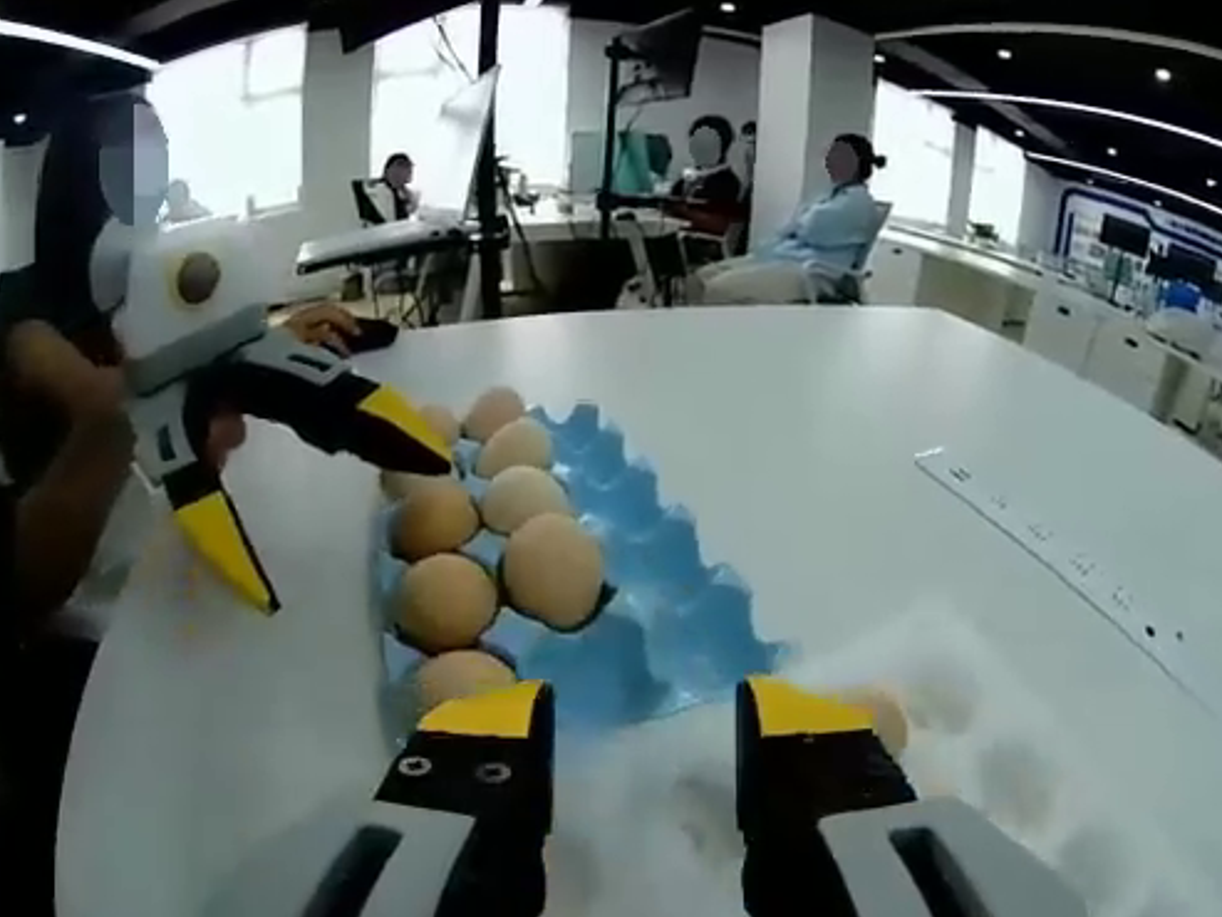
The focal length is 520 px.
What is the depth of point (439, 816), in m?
0.05
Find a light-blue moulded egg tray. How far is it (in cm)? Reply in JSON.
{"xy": [670, 643], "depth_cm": 19.1}
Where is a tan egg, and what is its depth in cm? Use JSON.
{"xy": [553, 571], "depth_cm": 19.2}
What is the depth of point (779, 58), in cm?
339.6
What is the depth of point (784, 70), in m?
3.39
